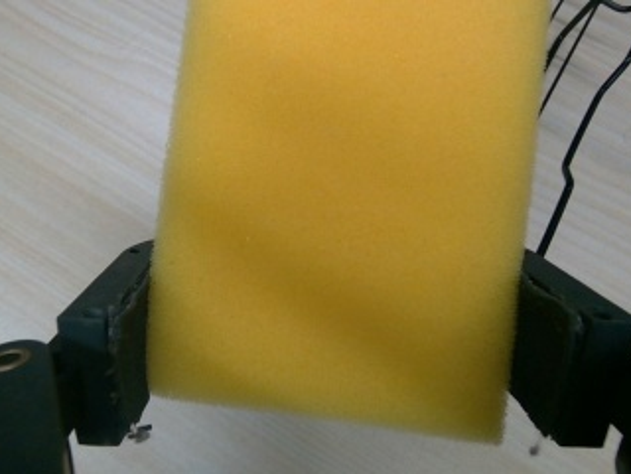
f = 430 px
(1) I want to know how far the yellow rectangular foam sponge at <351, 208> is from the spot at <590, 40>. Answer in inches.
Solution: 11.5 in
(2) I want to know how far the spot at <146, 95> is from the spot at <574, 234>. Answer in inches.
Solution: 9.8 in
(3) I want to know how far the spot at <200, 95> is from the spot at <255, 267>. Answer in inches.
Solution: 1.3 in
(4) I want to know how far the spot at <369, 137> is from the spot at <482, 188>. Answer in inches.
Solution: 0.9 in
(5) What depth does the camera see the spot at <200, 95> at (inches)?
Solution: 3.0 in
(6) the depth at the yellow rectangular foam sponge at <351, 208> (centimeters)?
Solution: 7.9 cm
